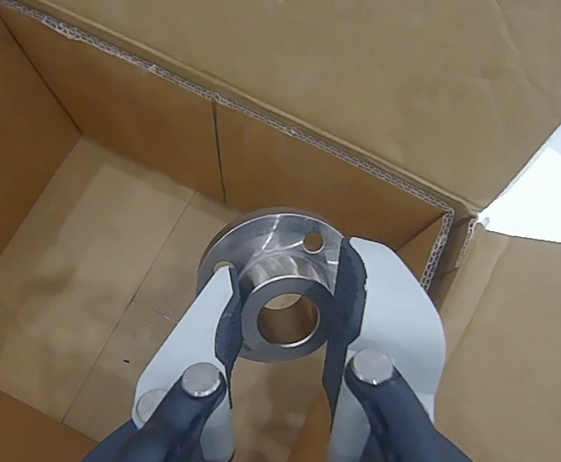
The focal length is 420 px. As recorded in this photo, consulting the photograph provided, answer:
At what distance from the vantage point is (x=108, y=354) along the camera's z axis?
334mm

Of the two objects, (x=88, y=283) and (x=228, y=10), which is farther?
(x=88, y=283)

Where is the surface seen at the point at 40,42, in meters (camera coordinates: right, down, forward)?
(-0.148, -0.116, 0.265)

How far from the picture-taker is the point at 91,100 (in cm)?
31.0

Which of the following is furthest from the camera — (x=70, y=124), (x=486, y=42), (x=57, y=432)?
(x=70, y=124)

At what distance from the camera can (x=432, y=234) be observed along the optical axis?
22.8cm

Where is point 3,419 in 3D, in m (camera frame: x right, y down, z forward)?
(-0.192, 0.130, 0.274)

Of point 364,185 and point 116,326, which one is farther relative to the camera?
point 116,326

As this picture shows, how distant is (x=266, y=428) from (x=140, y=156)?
25.4cm

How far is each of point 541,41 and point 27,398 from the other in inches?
15.75

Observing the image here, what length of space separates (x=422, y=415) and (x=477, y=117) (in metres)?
0.16

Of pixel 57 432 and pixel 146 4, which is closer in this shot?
pixel 146 4

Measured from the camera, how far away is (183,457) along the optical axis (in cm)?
7.0

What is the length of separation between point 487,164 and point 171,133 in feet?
0.67

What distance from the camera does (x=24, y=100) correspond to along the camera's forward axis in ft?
1.02

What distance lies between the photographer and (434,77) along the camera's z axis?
189 millimetres

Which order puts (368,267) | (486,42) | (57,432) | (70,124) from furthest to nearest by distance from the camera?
(70,124)
(57,432)
(486,42)
(368,267)

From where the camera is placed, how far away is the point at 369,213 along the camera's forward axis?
269 mm

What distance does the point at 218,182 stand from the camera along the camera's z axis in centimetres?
34.2

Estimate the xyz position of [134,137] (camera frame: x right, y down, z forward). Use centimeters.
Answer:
(-11.7, -7.3, 34.2)

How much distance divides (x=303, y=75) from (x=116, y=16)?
0.11 metres

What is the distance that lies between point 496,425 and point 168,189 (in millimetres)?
315

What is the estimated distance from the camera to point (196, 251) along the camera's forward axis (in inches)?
14.41
